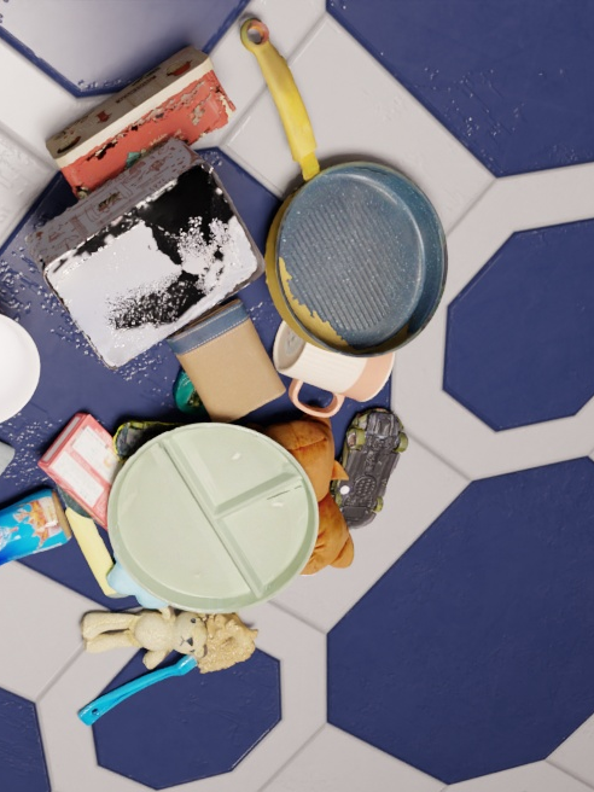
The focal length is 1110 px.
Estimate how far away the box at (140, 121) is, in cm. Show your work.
Edges: (61, 171), (218, 78)
Physical size: about 17.0 cm
Apparent size = sqrt((218 - 61)^2 + (171 - 78)^2) = 182 px
Distance from the camera = focal length * physical size / apparent size = 1110 * 17.0 / 182 = 103.7 cm
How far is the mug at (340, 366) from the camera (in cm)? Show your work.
Edges: (273, 347), (388, 380)
Physical size: about 13.0 cm
Apparent size = sqrt((388 - 273)^2 + (380 - 347)^2) = 120 px
Distance from the camera = focal length * physical size / apparent size = 1110 * 13.0 / 120 = 120.2 cm
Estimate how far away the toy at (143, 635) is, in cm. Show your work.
Edges: (83, 642), (207, 636)
Physical size: about 15.0 cm
Apparent size = sqrt((207 - 83)^2 + (642 - 636)^2) = 124 px
Distance from the camera = focal length * physical size / apparent size = 1110 * 15.0 / 124 = 134.3 cm
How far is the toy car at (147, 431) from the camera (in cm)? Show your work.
Edges: (119, 461), (183, 422)
Physical size: about 8.2 cm
Apparent size = sqrt((183 - 119)^2 + (461 - 422)^2) = 75 px
Distance from the camera = focal length * physical size / apparent size = 1110 * 8.2 / 75 = 121.4 cm
